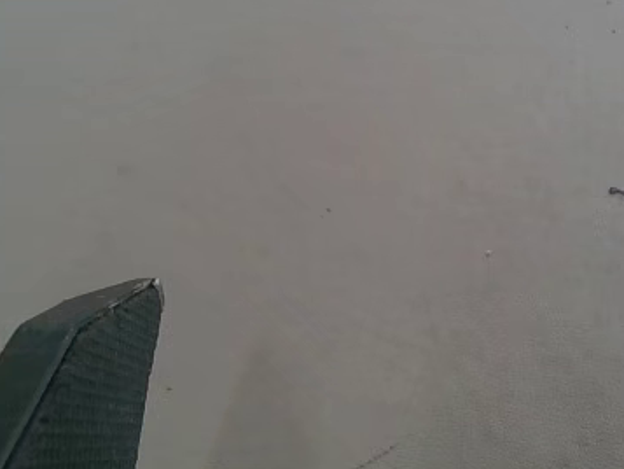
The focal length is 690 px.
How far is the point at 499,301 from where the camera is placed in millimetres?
136

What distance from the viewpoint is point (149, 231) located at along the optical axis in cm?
17.2

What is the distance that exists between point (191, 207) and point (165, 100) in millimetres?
51

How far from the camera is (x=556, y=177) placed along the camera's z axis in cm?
15.7

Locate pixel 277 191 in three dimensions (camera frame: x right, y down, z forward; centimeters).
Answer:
(-0.9, -1.0, 17.2)

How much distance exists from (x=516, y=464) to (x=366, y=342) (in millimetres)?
38

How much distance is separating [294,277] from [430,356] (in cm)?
3.6

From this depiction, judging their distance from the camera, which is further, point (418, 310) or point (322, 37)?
point (322, 37)

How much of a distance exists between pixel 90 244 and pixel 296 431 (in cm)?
7.9

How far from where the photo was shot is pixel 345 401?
0.128 metres

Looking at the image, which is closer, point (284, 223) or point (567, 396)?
point (567, 396)

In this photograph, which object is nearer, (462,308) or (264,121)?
(462,308)

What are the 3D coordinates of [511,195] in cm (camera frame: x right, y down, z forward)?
(4.5, -0.9, 15.5)

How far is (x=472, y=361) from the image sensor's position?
0.420ft

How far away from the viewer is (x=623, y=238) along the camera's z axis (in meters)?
0.141

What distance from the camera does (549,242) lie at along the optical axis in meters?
0.144

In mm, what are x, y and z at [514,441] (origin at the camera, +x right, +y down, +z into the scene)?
(35, 36, 115)

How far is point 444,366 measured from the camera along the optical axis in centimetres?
12.9

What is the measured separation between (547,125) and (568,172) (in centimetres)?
1.8

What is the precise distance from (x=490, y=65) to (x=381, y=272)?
0.249ft

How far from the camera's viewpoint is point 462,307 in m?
0.137
